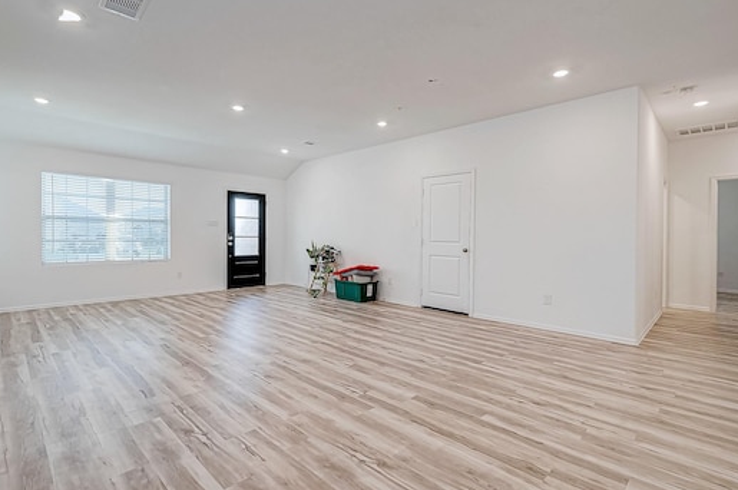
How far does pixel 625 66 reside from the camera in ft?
11.8

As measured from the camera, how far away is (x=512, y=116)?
504 centimetres

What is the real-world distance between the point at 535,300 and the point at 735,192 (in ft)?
22.4

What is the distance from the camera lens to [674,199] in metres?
6.39

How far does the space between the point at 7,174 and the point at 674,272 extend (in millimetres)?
10491

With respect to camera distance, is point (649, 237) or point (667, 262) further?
point (667, 262)

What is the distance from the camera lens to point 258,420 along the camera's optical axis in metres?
2.40

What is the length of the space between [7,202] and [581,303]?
792cm

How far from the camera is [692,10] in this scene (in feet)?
8.85

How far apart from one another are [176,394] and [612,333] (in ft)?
14.4

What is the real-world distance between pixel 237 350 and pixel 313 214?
15.4 feet

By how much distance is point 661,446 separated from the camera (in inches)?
87.4

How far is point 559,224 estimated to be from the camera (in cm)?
469

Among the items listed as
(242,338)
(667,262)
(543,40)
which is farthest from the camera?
(667,262)

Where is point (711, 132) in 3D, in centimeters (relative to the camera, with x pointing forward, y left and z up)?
(586, -516, 171)

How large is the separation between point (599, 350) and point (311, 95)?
4134 millimetres

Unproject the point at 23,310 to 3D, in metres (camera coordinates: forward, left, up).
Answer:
(5.42, 5.15, -0.96)

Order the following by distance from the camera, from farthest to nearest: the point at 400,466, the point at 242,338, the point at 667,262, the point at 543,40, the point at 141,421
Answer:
the point at 667,262 → the point at 242,338 → the point at 543,40 → the point at 141,421 → the point at 400,466

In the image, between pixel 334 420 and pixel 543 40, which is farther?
pixel 543 40

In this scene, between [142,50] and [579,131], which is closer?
[142,50]

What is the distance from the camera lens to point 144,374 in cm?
311

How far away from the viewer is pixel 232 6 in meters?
2.53

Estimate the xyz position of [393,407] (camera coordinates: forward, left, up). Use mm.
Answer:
(2617, -158, -1104)
